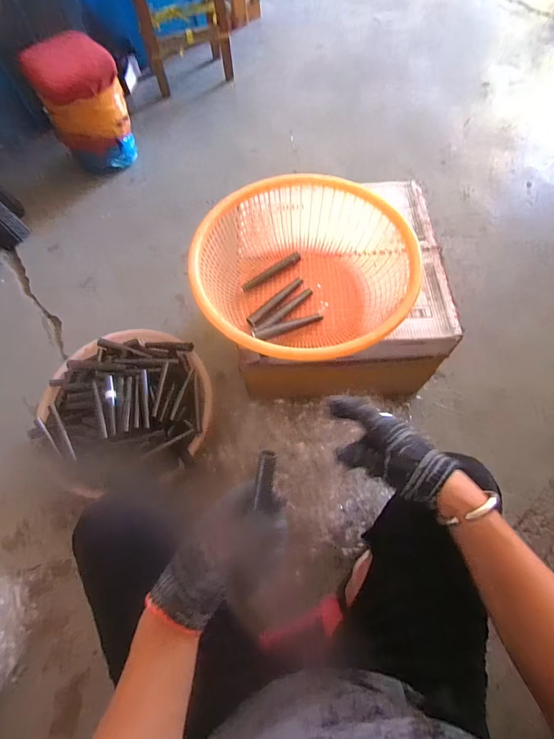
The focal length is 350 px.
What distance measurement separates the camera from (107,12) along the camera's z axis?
4.749 ft

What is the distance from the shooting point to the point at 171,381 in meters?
0.834

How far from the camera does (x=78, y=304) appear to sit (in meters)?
1.103

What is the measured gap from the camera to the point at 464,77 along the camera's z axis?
1495 millimetres

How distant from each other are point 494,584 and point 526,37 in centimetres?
232.2

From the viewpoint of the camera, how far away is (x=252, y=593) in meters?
0.759

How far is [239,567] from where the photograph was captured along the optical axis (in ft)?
2.524

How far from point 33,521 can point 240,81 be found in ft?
5.873

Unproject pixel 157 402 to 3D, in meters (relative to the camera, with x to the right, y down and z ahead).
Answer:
(-0.268, 0.073, 0.793)

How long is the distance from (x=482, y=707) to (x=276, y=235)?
2.704 ft

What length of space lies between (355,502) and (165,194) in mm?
1226

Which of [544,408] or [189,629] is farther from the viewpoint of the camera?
[544,408]

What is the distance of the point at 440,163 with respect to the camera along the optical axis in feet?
4.247

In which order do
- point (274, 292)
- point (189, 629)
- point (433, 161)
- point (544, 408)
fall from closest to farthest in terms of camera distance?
point (189, 629) → point (274, 292) → point (544, 408) → point (433, 161)

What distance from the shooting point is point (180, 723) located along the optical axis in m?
0.314

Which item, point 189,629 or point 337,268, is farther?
point 337,268

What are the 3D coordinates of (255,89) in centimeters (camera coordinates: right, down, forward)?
(-9.2, -119.2, 150.7)

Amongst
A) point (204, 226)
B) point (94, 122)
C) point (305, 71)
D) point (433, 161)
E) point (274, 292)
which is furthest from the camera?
point (305, 71)

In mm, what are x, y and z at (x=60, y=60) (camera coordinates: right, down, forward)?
(-642, -917, 1049)

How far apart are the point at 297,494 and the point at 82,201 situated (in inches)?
49.65

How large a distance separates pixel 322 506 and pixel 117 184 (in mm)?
1318

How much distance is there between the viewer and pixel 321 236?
0.782 m

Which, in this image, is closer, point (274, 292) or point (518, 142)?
point (274, 292)
